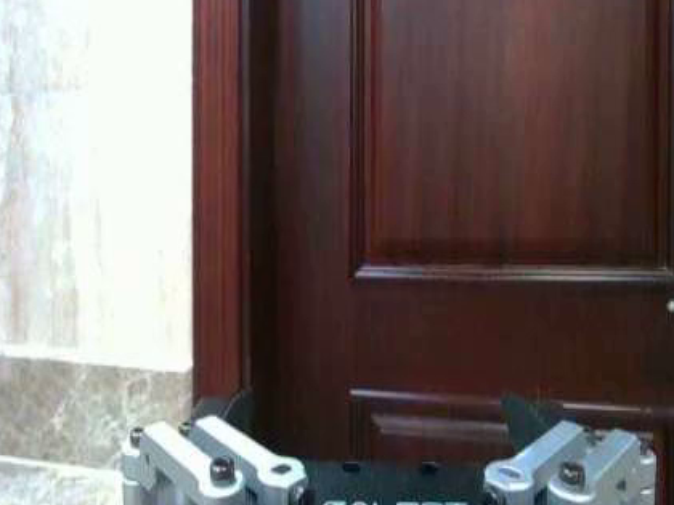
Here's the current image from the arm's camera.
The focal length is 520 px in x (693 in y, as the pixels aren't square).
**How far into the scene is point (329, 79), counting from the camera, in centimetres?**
Point (329, 79) sits about 79.5 centimetres away.

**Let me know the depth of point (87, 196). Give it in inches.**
Estimated at 30.9 inches.

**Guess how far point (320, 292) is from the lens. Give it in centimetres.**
I'd say 80.4 centimetres.

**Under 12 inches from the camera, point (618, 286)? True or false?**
False.

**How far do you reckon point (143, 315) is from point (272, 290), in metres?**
Roughly 0.184 metres.

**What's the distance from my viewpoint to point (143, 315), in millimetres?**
I'd estimate 762 millimetres.

